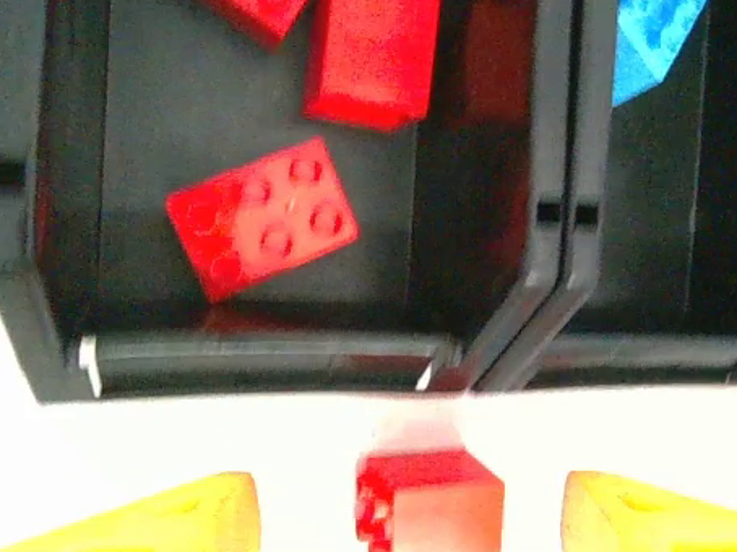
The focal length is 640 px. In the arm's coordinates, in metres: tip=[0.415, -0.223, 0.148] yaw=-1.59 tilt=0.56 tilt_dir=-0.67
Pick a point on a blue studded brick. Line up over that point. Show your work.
Blue studded brick: pixel (661, 0)
Spot straight below the gripper: (292, 385)
Error right in the picture ≈ 0.122 m
Error up in the picture ≈ 0.119 m
Picture right, in the arm's axes = (cos(yaw), sin(yaw)) = (cos(-1.59), sin(-1.59)) = (-0.019, -1.000)
Picture up, in the arm's axes = (-sin(yaw), cos(yaw)) = (1.000, -0.019)
Move = error right · picture right + error up · picture up = 0.122 · (-0.019, -1.000) + 0.119 · (1.000, -0.019) = (0.117, -0.124) m
Goal = tip + move = (0.415, -0.223) + (0.117, -0.124) = (0.532, -0.347) m
Length of the move = √(0.117² + (-0.124)²) = 0.170 m
Lined up to begin with (within 0.02 m)? 0.170 ≥ 0.02, so no
